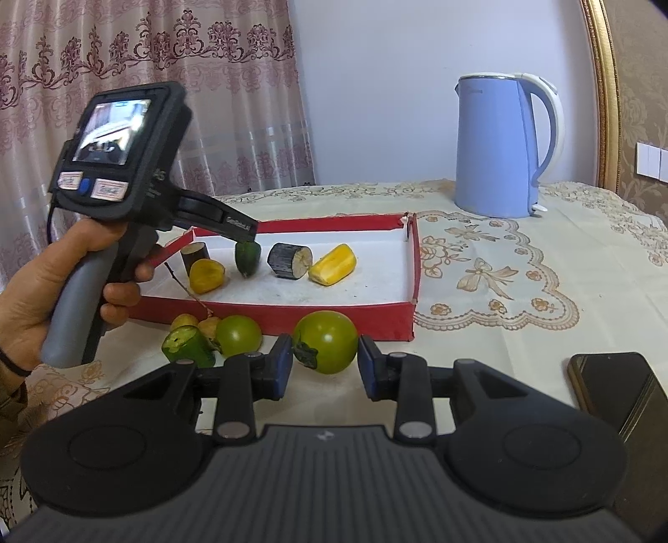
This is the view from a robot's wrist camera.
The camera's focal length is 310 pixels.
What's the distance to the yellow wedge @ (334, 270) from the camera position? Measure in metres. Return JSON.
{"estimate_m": 0.313}
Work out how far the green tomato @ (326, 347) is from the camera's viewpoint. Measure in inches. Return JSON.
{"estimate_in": 5.2}
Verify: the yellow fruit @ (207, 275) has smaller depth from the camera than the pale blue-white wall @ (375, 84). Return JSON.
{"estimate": true}
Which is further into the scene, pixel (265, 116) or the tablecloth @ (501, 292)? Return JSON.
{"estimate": "pixel (265, 116)"}
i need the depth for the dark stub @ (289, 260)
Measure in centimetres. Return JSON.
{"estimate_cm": 31.9}
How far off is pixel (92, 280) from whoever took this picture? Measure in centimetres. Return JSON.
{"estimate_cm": 15.7}
